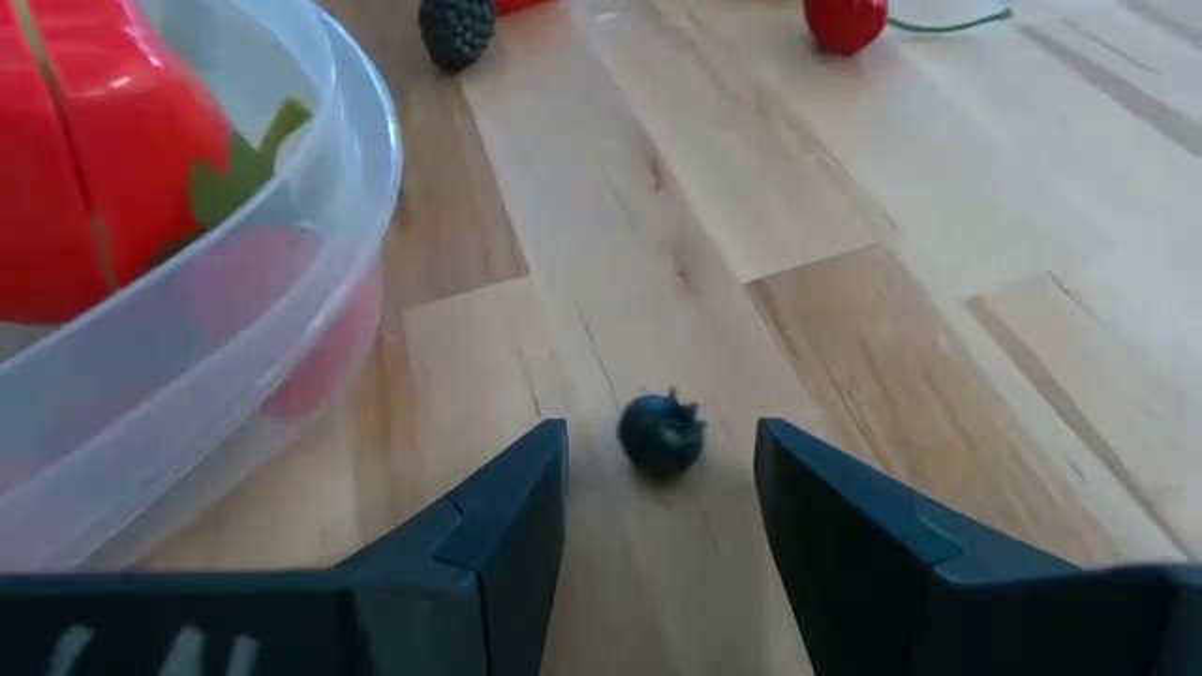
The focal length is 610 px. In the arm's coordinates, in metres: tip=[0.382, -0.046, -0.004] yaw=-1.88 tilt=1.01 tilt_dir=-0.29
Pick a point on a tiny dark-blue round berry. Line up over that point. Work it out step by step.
Tiny dark-blue round berry: at (662, 432)
Going straight down, the gripper lands at: (673, 444)
Gap right in the picture ≈ -0.002 m
Gap up in the picture ≈ 0.002 m
Picture right, in the arm's axes = (cos(yaw), sin(yaw)) = (cos(-1.88), sin(-1.88)) = (-0.304, -0.953)
Picture up, in the arm's axes = (-sin(yaw), cos(yaw)) = (0.953, -0.304)
Move = gap right × picture right + gap up × picture up = -0.002 × (-0.304, -0.953) + 0.002 × (0.953, -0.304) = (0.003, 0.001) m
New position = tip + move = (0.382, -0.046) + (0.003, 0.001) = (0.385, -0.045) m
Length of the move = √(0.003² + 0.001²) = 0.003 m
Lined up before moving (within 0.02 m)? 0.003 < 0.02, so yes
